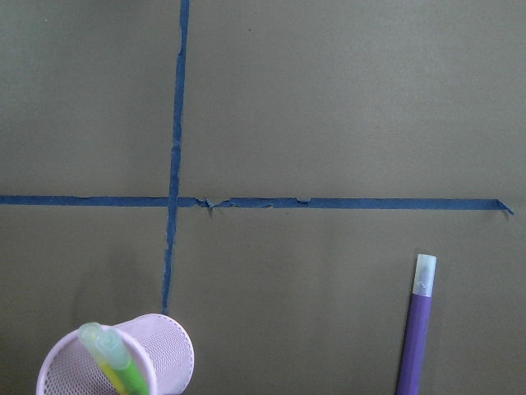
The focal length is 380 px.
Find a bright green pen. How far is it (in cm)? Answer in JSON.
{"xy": [110, 345], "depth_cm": 25.2}
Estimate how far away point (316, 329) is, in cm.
34.4
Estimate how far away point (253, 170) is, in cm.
37.7
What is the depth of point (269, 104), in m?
0.386
